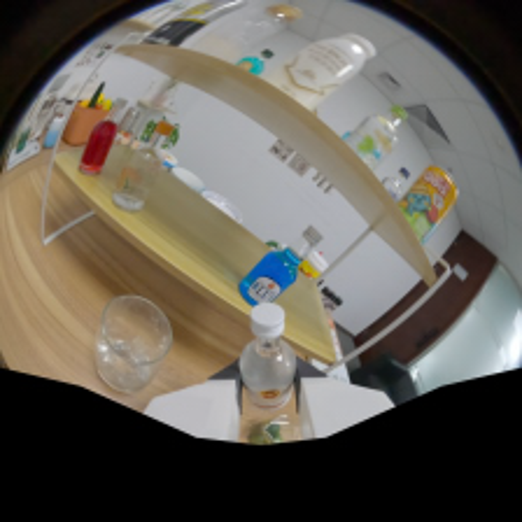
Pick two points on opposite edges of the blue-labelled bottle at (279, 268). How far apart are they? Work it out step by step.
Real size ≈ 9.7 cm
Edge pixels: (247, 301), (316, 231)
Size in the image = √((316 − 247)² + (301 − 231)²) = 98 px
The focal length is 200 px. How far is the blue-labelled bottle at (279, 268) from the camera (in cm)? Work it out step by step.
Depth = focal length × real size ÷ size in the image = 200 × 9.7 ÷ 98 = 19.8 cm
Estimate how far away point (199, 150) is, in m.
1.71
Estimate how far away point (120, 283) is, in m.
0.28
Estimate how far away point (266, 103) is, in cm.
12.6
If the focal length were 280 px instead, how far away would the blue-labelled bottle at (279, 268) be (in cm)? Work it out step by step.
Depth = focal length × real size ÷ size in the image = 280 × 9.7 ÷ 98 = 27.7 cm
